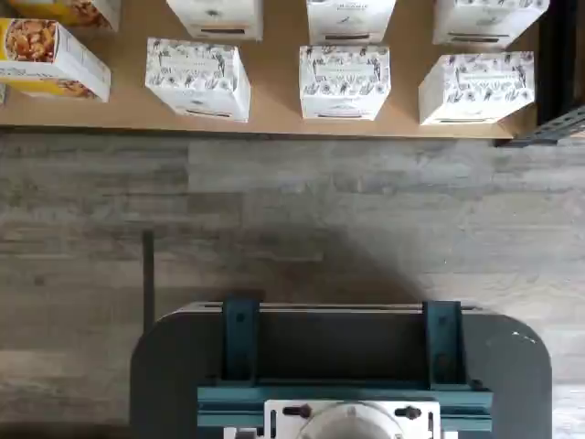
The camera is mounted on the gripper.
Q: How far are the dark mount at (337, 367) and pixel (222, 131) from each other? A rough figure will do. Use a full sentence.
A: From the dark mount at (337, 367) to pixel (222, 131) it is 46 centimeters.
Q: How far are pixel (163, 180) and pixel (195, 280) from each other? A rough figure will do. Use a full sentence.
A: From pixel (163, 180) to pixel (195, 280) it is 19 centimeters.
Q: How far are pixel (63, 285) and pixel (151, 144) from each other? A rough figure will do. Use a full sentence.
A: From pixel (63, 285) to pixel (151, 144) it is 30 centimeters.
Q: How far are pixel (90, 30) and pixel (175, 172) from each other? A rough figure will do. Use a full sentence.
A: From pixel (90, 30) to pixel (175, 172) it is 27 centimeters.
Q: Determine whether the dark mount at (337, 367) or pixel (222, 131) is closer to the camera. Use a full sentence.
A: Of the dark mount at (337, 367) and pixel (222, 131), the camera is closer to the dark mount at (337, 367).
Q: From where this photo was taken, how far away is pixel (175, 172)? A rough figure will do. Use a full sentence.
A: In this image, the depth of pixel (175, 172) is roughly 101 centimeters.
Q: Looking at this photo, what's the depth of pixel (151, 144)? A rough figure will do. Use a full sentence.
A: Relative to the camera, pixel (151, 144) sits at a depth of 101 centimeters.
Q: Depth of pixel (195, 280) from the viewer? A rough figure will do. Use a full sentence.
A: Along the camera's viewing axis, pixel (195, 280) is 101 centimeters out.
